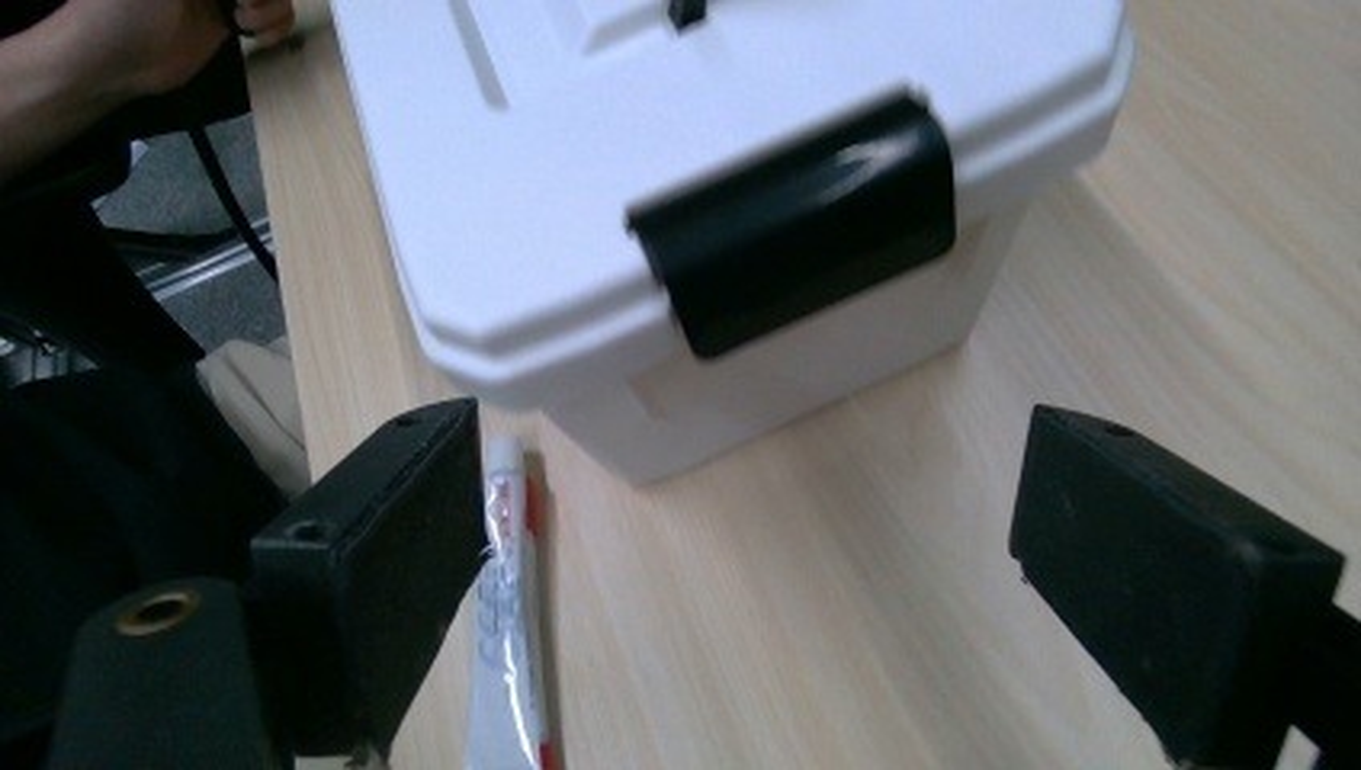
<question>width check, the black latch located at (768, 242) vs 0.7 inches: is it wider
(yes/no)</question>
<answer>Yes</answer>
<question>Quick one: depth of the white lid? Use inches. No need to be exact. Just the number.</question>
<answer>7</answer>
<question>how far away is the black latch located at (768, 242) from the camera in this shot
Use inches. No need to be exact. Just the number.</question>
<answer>6</answer>
